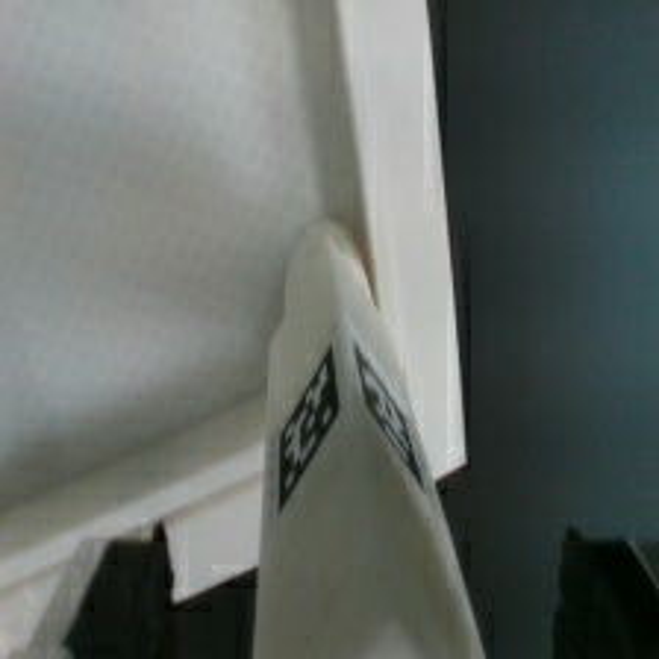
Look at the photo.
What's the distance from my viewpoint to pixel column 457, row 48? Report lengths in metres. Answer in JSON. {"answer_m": 0.183}
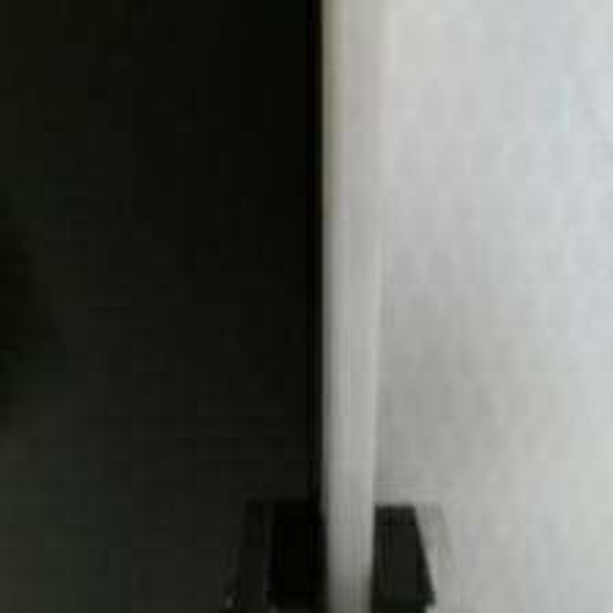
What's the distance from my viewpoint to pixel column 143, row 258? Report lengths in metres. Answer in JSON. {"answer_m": 0.091}
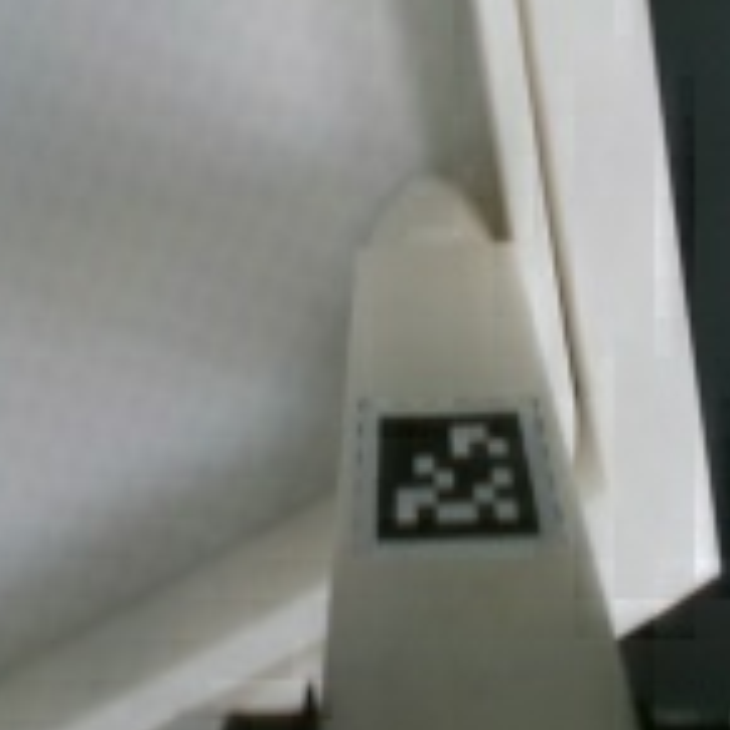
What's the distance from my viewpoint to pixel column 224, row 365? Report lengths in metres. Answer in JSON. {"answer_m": 0.189}
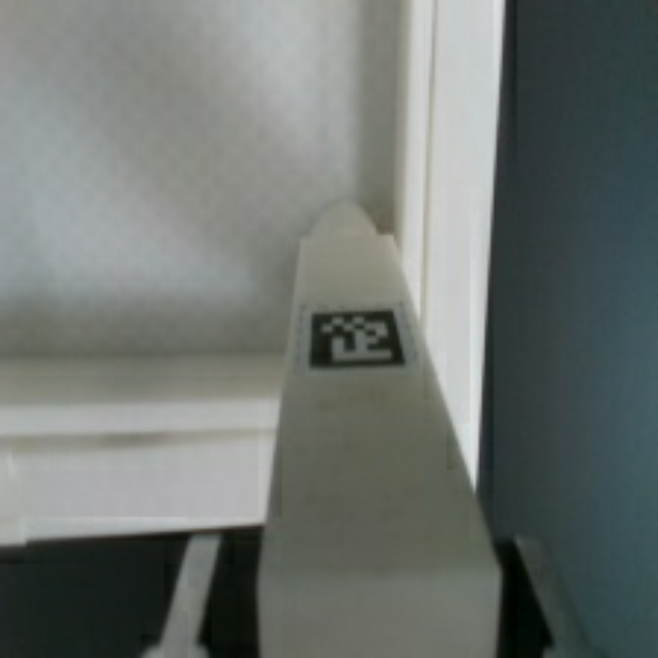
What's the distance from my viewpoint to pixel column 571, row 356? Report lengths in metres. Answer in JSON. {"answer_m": 0.199}
